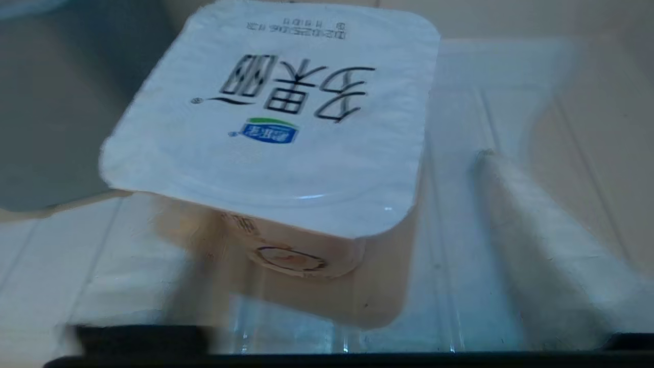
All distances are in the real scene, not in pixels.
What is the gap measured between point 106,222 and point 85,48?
0.219 ft

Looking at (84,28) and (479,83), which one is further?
(479,83)

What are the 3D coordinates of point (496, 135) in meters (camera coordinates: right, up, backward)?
(0.071, 0.021, -0.140)

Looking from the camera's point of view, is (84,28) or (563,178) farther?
(563,178)

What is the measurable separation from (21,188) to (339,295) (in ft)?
0.426

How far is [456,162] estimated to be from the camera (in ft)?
0.438

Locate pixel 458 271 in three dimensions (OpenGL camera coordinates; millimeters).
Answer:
(44, -29, -112)

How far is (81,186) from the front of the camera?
0.129 metres

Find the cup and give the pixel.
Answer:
(306, 265)

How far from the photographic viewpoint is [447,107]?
0.490 ft

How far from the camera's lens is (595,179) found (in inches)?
5.01

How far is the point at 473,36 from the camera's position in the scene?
167 millimetres

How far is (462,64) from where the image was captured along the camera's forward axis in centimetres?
16.2

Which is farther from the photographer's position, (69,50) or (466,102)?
(466,102)

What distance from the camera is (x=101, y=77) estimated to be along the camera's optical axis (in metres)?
0.104

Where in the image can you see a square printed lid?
(286,118)

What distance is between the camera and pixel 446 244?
0.117 m

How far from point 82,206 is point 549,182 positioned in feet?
0.610
